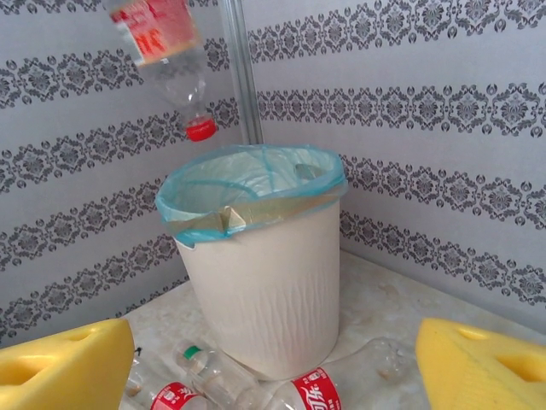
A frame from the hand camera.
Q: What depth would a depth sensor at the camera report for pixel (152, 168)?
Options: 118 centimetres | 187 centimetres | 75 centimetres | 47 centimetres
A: 75 centimetres
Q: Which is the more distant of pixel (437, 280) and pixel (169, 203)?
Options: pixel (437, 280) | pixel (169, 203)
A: pixel (437, 280)
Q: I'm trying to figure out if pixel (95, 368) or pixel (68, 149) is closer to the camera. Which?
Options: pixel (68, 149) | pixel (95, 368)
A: pixel (95, 368)
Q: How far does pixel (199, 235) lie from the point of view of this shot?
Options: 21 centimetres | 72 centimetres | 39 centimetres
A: 39 centimetres
